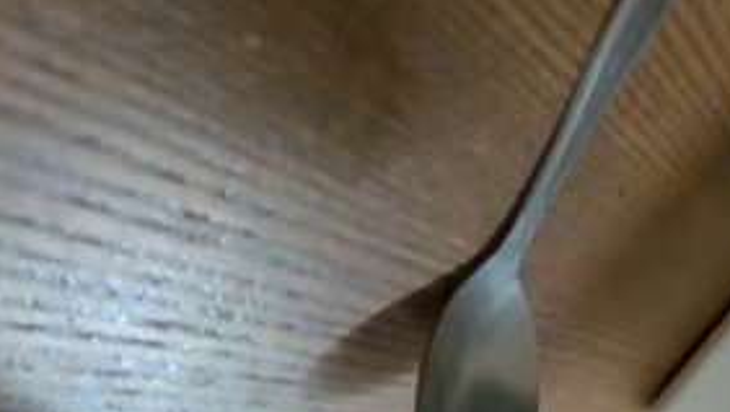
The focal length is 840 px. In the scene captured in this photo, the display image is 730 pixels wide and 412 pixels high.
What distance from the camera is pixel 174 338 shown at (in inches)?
3.15

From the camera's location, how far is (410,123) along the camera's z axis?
0.083m

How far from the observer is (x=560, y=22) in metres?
0.088

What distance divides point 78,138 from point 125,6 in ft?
0.034

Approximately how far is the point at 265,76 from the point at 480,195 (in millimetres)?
36

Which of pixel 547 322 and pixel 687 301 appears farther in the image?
pixel 687 301

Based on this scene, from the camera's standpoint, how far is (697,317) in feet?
0.557

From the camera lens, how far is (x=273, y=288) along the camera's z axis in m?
0.085

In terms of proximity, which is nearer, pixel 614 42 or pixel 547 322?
pixel 614 42

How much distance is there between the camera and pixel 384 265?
94 mm

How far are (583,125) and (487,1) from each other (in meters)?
0.028

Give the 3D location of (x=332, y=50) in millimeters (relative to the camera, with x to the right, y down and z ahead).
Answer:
(-3, -13, 72)

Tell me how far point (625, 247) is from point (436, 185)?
5.1 centimetres

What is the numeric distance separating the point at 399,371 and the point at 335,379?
12 mm

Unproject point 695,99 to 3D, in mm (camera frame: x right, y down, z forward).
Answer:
(46, -15, 115)

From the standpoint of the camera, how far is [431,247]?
0.097 m

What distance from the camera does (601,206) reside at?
116mm

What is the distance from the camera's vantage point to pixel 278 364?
92mm

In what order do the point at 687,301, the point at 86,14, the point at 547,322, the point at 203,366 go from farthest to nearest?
the point at 687,301 > the point at 547,322 > the point at 203,366 > the point at 86,14

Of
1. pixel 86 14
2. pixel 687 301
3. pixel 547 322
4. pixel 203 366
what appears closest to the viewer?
pixel 86 14

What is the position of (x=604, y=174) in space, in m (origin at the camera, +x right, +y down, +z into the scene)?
(0.032, -0.004, 0.112)

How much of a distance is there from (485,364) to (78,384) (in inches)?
2.03

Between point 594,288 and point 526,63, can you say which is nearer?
point 526,63
